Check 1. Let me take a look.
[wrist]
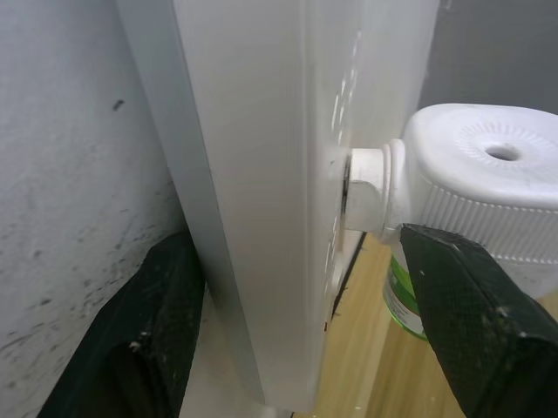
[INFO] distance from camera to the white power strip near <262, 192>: 6.5 cm
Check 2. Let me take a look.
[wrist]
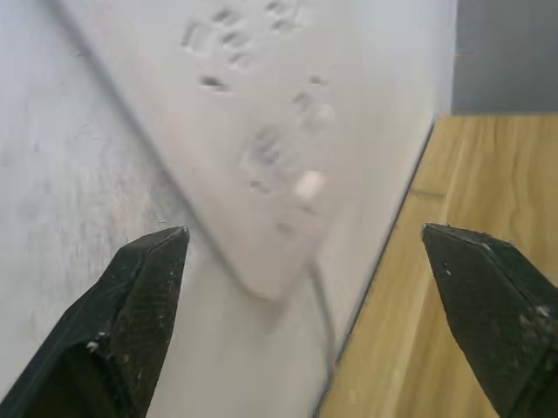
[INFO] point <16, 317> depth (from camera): 9.0 cm
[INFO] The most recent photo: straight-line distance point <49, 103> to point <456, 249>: 10.8 cm
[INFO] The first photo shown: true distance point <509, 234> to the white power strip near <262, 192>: 7.1 cm
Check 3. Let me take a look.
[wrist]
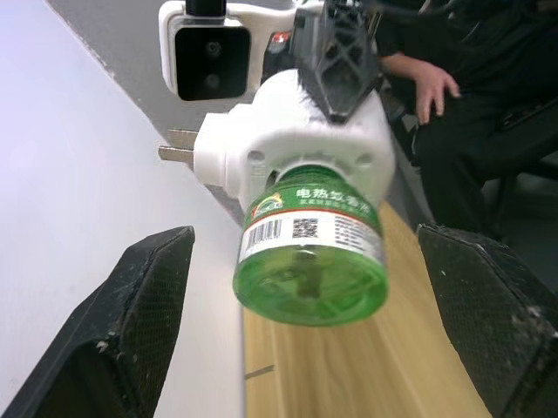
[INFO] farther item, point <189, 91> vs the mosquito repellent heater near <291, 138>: point <189, 91>
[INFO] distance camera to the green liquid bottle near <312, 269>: 8.7 cm
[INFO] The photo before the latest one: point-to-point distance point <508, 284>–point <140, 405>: 7.5 cm
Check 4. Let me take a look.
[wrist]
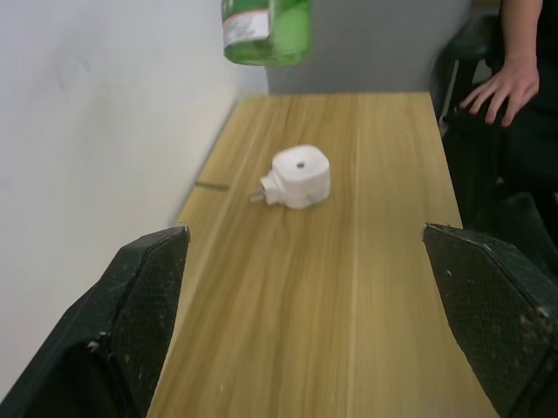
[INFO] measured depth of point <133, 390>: 6.3 cm
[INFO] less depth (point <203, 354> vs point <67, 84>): point <67, 84>
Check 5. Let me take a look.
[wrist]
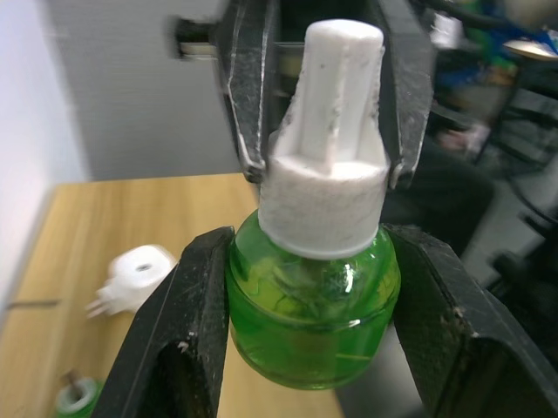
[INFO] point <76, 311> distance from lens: 35.2 cm
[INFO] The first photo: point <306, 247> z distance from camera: 7.2 cm
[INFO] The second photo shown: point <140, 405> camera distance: 6.5 cm
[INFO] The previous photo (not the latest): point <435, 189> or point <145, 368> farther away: point <435, 189>
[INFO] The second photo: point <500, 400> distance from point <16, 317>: 11.7 cm
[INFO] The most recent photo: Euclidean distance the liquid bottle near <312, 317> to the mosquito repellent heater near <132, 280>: 31.4 cm
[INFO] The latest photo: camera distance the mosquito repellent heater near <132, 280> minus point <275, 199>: 27.4 cm
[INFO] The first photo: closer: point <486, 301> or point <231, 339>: point <486, 301>
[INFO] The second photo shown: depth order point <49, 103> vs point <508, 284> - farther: point <49, 103>
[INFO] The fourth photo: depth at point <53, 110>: 21.4 cm
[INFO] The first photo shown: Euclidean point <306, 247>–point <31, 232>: 5.1 cm
